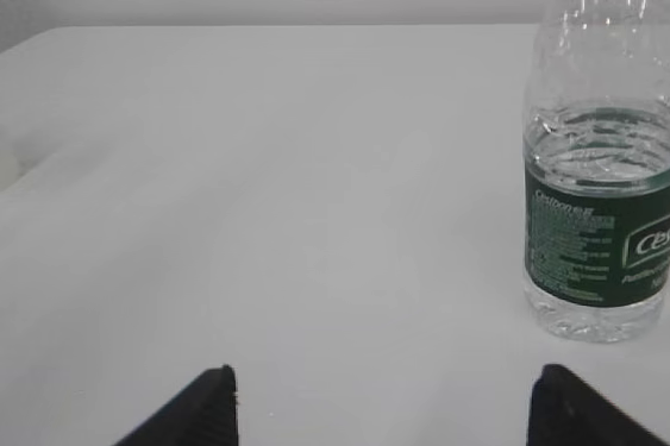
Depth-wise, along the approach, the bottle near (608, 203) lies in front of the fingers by 9.2 cm.
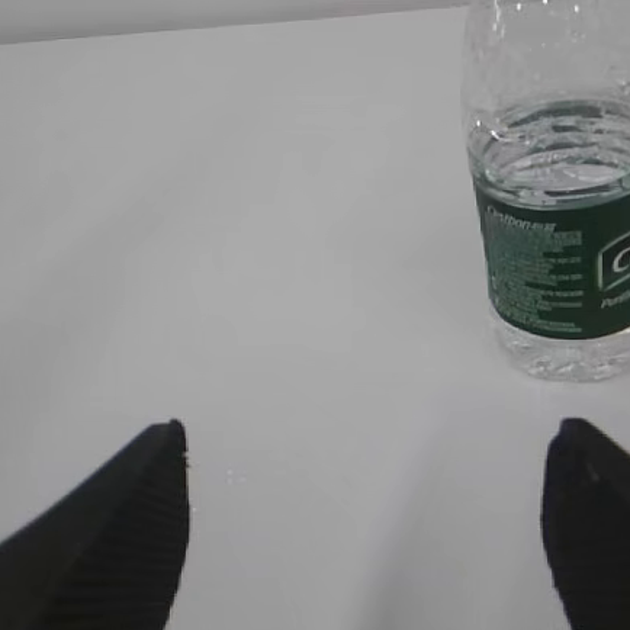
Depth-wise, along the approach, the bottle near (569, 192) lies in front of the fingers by 9.6 cm.
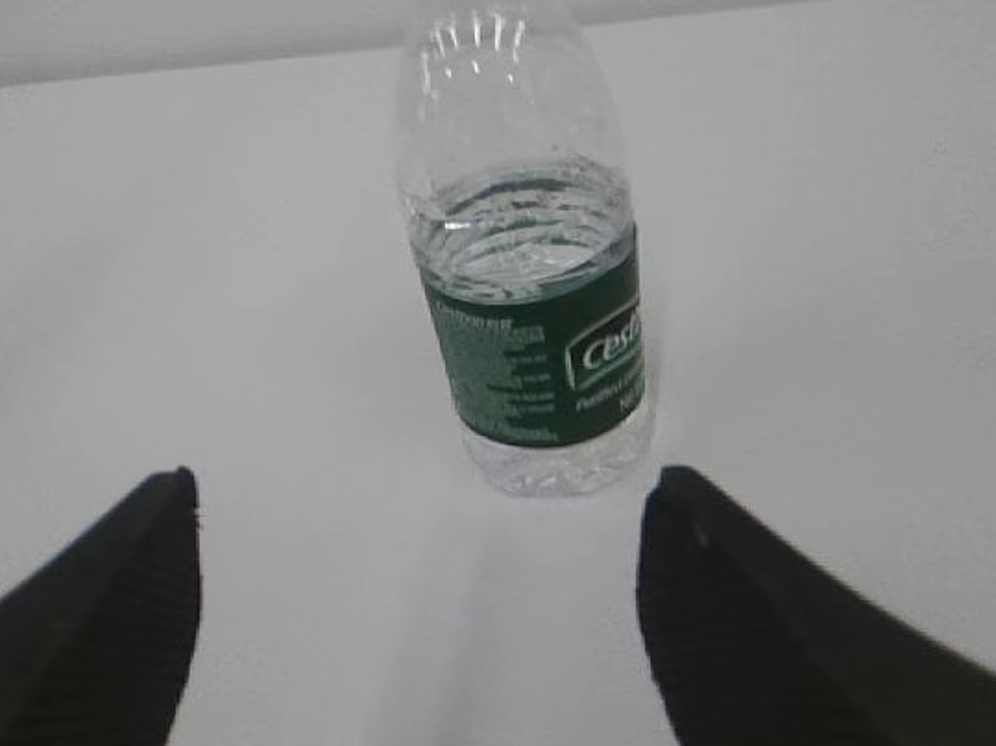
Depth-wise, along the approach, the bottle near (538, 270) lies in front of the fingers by 10.6 cm.
